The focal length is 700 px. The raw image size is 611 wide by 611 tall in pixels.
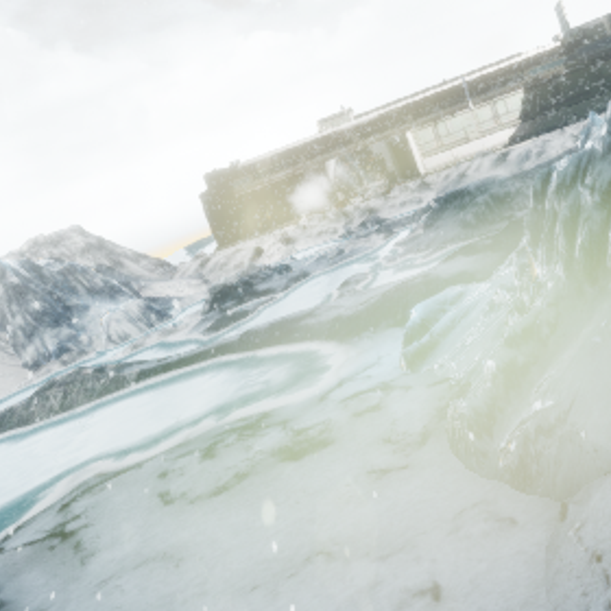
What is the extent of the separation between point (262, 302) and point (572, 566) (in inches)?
825

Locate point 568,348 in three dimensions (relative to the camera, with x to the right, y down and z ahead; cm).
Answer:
(330, 51, 857)

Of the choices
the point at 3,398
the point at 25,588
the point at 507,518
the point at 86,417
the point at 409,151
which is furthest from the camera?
the point at 409,151

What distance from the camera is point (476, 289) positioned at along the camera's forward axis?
15.0 m

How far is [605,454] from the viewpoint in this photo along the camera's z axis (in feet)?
24.0

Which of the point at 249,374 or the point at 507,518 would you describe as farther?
the point at 249,374

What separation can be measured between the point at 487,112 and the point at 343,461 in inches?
1287

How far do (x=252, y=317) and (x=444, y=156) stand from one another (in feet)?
65.6

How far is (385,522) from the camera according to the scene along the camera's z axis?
29.7 ft

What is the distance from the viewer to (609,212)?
8.58 m

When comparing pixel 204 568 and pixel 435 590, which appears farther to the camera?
pixel 204 568

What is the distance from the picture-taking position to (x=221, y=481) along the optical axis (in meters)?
12.0

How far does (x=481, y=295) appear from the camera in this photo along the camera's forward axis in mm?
14205

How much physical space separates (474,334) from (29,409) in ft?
52.7

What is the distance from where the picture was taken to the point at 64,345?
31855 millimetres

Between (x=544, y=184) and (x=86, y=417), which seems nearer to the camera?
(x=544, y=184)

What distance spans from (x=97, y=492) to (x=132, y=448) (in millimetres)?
3396

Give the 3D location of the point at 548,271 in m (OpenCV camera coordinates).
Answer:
(3.42, -0.49, 9.53)

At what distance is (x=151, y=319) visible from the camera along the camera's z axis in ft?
105

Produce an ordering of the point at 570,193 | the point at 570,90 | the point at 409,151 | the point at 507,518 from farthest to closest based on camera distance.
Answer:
the point at 409,151 > the point at 570,90 > the point at 570,193 > the point at 507,518

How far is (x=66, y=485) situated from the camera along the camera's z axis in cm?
1601

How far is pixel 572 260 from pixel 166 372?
15634 mm

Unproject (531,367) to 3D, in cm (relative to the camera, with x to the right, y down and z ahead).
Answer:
(291, 77, 886)
